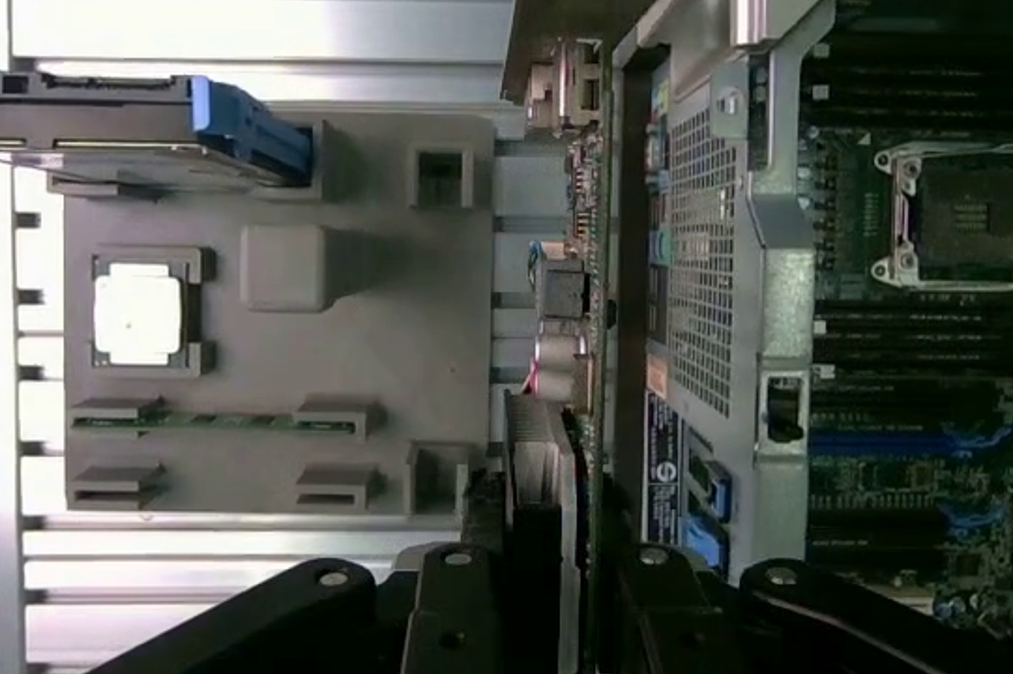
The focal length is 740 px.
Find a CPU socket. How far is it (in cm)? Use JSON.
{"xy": [972, 205], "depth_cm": 37.2}
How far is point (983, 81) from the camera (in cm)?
36.9
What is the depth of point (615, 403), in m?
0.38
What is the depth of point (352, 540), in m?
0.39
